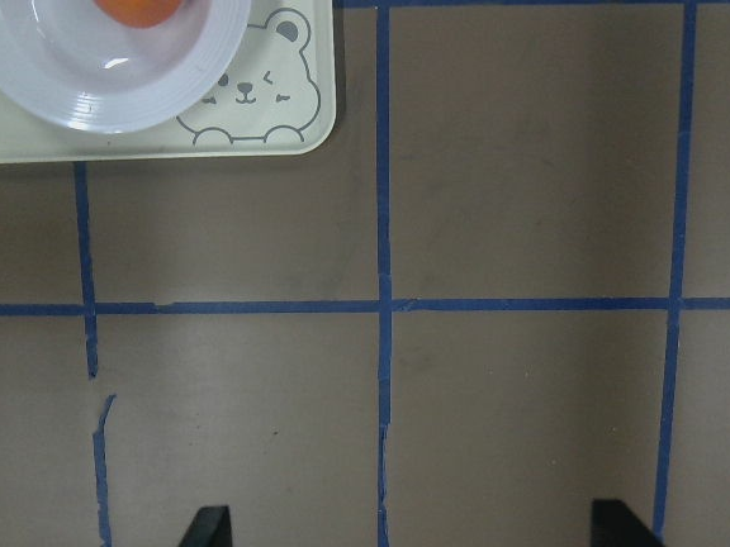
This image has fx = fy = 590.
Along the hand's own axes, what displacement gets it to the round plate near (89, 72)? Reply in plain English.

8.9 inches to the left, 8.3 inches up and 12.4 inches forward in the hand's frame.

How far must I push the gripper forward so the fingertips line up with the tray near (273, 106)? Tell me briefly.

12.4 inches from the fingertips.

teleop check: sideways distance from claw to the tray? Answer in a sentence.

It's 3.3 inches to the left.

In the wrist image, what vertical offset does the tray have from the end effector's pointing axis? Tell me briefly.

Roughly 7.2 inches up.

